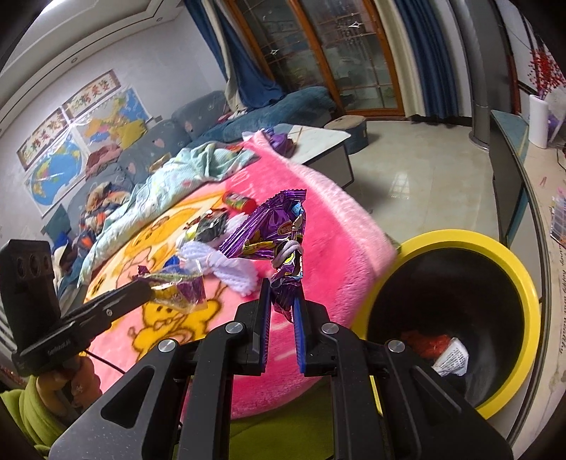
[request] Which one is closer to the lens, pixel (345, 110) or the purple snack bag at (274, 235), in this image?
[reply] The purple snack bag at (274, 235).
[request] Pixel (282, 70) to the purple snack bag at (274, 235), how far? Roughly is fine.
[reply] 293 cm.
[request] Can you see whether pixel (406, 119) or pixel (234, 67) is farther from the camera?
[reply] Pixel (234, 67).
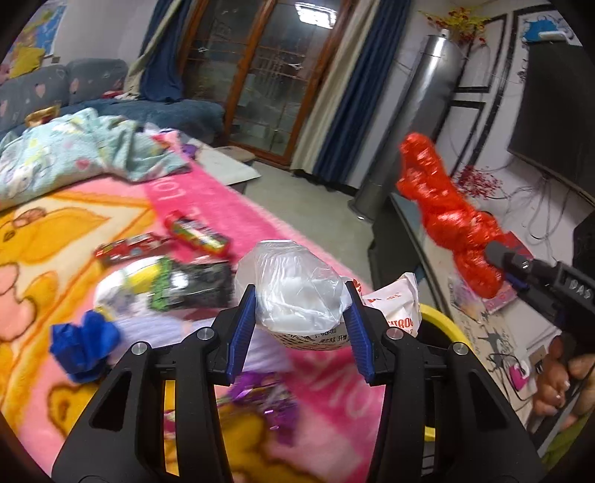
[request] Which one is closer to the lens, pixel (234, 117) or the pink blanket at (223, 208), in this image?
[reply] The pink blanket at (223, 208).
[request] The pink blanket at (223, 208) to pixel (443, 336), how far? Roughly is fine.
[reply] 49 cm.
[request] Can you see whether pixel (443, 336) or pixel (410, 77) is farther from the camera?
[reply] Pixel (410, 77).
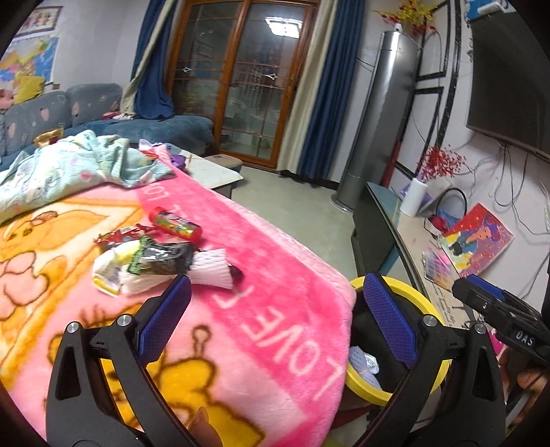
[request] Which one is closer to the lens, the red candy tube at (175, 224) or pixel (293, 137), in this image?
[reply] The red candy tube at (175, 224).
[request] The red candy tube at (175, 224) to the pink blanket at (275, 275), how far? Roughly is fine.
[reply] 16 cm.
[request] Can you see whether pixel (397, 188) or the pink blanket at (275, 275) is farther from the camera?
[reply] Pixel (397, 188).
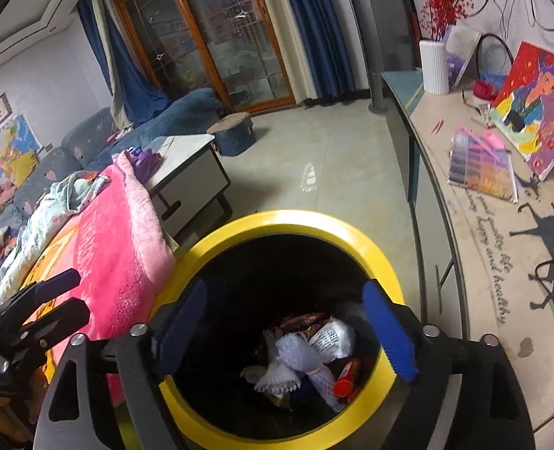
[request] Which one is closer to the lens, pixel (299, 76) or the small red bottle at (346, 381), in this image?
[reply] The small red bottle at (346, 381).
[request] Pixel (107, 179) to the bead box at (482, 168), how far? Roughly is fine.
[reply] 87 cm.
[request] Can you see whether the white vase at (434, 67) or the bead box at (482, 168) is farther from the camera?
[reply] The white vase.
